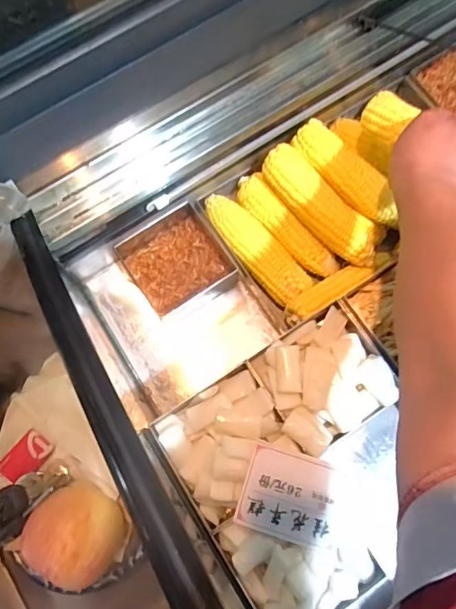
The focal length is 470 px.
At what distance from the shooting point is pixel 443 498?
210 millimetres

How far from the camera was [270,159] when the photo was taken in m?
0.611

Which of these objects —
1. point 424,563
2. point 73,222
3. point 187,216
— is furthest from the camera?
point 187,216

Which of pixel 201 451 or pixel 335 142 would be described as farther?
pixel 335 142

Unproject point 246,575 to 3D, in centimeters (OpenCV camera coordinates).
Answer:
(1.8, 25.4, 44.3)

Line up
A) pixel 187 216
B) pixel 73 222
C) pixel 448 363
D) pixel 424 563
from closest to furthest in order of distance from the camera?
pixel 424 563
pixel 448 363
pixel 73 222
pixel 187 216

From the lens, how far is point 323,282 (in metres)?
0.612

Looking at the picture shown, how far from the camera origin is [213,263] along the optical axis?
26.37 inches

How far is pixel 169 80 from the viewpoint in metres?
0.544

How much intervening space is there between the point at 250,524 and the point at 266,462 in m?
0.059

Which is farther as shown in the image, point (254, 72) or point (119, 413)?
point (254, 72)

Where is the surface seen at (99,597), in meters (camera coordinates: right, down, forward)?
(-0.144, 0.327, 0.528)

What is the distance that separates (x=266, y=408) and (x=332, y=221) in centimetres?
25.4

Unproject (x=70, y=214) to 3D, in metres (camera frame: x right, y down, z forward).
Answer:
(-0.190, -0.109, 0.571)

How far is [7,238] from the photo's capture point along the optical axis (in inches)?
18.70

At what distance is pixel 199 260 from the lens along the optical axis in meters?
0.673

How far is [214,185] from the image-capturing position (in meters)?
0.663

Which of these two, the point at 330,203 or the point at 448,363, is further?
the point at 330,203

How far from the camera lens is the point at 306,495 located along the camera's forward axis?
1.485 ft

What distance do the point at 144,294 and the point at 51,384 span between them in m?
0.232

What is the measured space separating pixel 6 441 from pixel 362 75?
0.629m

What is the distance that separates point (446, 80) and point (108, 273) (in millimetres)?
579

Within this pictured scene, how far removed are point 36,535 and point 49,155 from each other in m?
0.388
